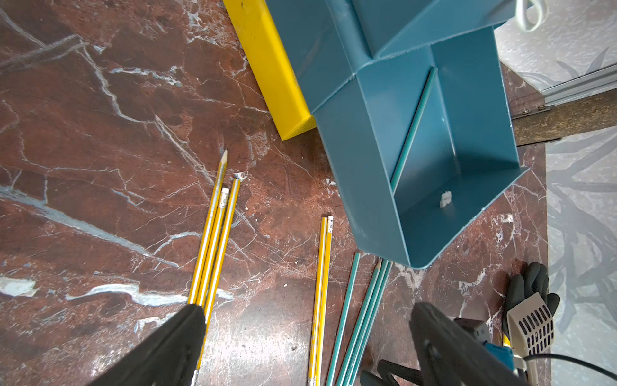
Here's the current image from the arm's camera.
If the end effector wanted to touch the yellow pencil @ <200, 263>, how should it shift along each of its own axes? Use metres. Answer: It's 0.102 metres left, 0.061 metres down and 0.093 metres forward.
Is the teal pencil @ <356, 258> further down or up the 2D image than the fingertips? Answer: In the 2D image, the teal pencil @ <356, 258> appears further up.
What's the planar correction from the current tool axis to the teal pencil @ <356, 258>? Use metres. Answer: The sideways and vertical offset from the gripper's axis to the teal pencil @ <356, 258> is 0.065 metres right and 0.112 metres down.
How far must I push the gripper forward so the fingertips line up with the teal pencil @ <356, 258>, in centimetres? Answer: Still 15.4 centimetres.
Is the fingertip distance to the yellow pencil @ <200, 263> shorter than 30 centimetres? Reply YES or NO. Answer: YES
